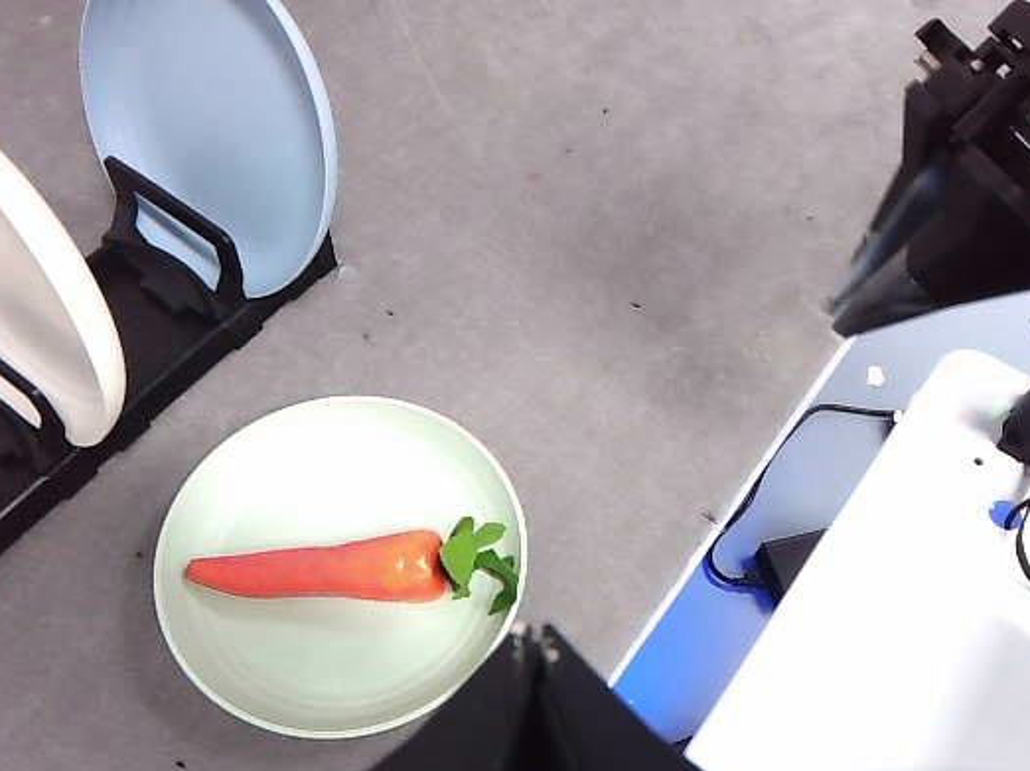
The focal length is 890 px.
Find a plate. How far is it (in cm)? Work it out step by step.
Location: (328, 472)
Opposite edges: (340, 399), (340, 736)
Span in pixels = 736 - 399 = 337 px
Actual span ~ 18.8 cm
Distance = focal length * actual span / span in pixels = 890 * 18.8 / 337 = 49.6 cm
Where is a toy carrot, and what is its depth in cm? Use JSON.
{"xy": [403, 566], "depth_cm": 47.4}
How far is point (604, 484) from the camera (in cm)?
54.6
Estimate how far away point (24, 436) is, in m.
0.515
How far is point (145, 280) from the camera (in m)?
0.565
